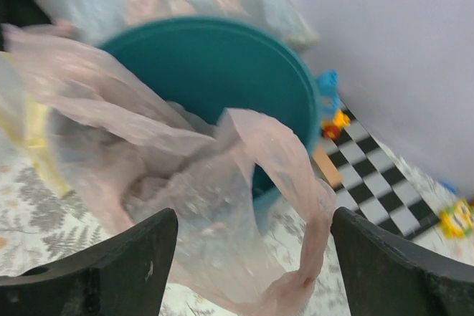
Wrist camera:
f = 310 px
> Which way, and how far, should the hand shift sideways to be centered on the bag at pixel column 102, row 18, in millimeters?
185 mm left
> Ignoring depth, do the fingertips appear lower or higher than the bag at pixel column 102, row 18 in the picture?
Lower
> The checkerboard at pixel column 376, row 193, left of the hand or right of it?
Right
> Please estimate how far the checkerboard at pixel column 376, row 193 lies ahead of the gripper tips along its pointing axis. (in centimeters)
Around 22.6 cm
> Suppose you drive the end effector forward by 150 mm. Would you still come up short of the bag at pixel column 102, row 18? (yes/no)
Yes
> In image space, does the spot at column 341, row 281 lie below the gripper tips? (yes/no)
Yes
